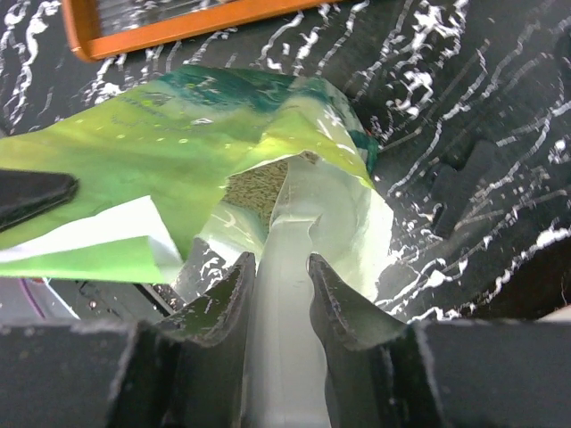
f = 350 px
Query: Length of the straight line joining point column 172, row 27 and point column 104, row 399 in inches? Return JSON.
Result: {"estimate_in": 16.7}
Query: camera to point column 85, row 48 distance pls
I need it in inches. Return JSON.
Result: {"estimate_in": 15.9}
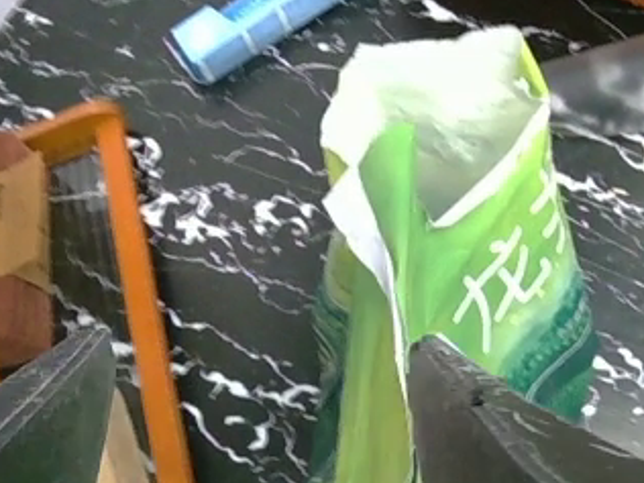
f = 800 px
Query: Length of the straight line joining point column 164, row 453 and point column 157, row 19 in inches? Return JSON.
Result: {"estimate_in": 13.8}
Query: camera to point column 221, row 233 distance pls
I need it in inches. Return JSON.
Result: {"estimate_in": 21.5}
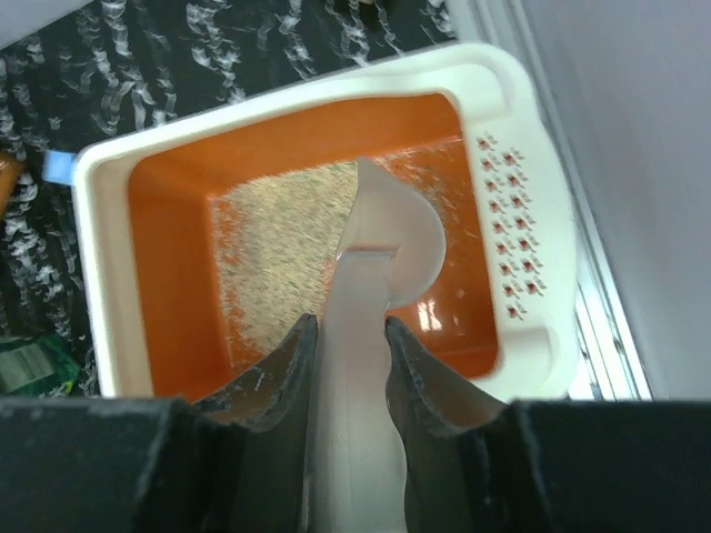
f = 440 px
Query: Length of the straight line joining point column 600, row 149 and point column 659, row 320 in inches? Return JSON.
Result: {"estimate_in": 6.1}
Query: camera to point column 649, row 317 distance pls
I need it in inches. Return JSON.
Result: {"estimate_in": 14.6}
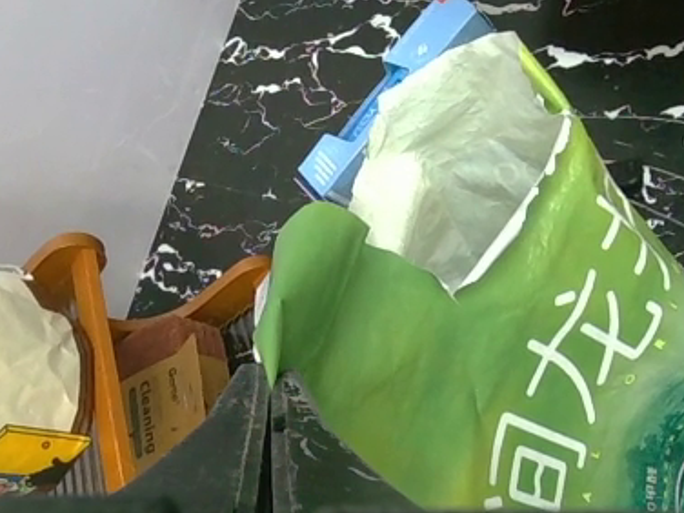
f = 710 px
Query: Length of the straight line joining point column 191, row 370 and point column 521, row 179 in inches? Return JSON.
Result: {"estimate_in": 12.4}
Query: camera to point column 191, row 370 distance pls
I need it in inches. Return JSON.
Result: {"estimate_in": 18.6}
